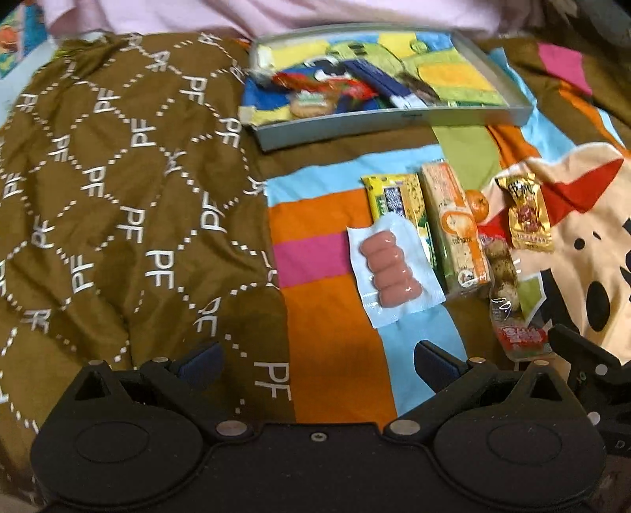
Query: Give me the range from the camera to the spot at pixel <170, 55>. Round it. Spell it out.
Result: twenty-four centimetres
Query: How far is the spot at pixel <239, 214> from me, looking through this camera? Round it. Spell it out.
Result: twenty-six centimetres
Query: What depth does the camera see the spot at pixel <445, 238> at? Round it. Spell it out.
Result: twenty-four centimetres
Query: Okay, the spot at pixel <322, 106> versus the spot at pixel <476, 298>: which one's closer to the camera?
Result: the spot at pixel <476, 298>
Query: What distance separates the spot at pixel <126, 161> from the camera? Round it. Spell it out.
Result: twenty-three centimetres
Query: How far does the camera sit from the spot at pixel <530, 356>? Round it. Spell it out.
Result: eighteen centimetres
